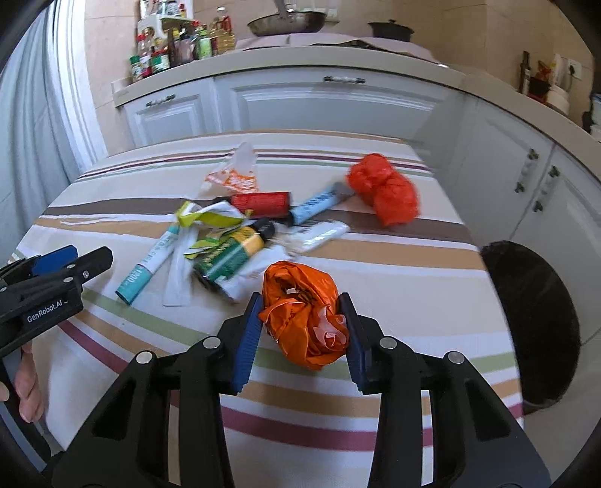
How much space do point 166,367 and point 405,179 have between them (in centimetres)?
20.5

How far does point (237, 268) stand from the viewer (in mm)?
151

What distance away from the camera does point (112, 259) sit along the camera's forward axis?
140 mm

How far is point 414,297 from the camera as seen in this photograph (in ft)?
0.474

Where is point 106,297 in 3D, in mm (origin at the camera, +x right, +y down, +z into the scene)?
(-168, 47, 142)

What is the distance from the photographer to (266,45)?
54.6 centimetres

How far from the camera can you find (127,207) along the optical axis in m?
0.237

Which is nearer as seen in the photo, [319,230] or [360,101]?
[319,230]

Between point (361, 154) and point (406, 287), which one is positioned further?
point (361, 154)

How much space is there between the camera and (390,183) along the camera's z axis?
0.182 meters

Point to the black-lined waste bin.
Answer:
(533,323)

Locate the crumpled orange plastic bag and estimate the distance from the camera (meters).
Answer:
(300, 315), 0.096 meters

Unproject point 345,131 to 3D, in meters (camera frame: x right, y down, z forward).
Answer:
(0.137, -0.353, 0.667)

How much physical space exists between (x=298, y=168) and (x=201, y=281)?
0.187 meters

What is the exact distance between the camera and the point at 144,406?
0.041m

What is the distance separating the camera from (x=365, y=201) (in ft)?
0.705

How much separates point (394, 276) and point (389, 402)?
0.395 feet

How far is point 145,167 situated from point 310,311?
0.394m

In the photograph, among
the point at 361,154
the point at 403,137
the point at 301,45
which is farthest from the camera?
the point at 403,137
